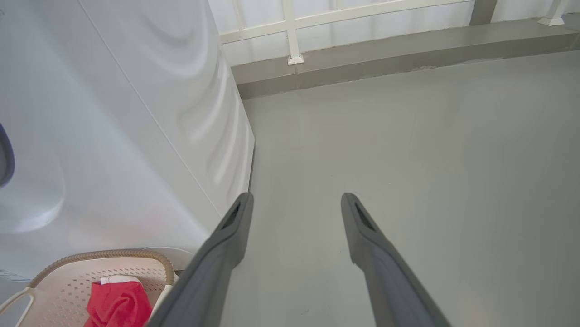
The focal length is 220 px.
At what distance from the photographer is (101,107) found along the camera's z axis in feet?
0.67

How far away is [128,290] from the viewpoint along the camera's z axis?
15.96 inches

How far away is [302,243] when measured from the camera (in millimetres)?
509

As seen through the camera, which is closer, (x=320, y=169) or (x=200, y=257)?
(x=200, y=257)

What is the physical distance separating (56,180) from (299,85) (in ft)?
3.04

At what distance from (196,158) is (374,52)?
1013 millimetres

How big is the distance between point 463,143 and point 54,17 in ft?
2.73

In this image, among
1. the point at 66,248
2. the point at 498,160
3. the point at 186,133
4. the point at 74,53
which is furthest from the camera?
the point at 498,160

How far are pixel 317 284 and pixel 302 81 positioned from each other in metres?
0.87

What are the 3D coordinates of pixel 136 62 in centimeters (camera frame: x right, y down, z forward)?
(-17.5, -13.7, 25.1)

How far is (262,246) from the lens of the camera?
52.0 cm

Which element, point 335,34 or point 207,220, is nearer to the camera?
point 207,220

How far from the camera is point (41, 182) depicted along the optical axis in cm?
29.4

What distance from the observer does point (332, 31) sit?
44.00 inches

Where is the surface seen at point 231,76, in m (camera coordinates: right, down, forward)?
(-0.159, -0.297, 0.621)

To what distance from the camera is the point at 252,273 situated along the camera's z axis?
0.48 m

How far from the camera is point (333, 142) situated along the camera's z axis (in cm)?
73.5

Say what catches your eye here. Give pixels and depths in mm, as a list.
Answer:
- basket (54, 277): 402 mm
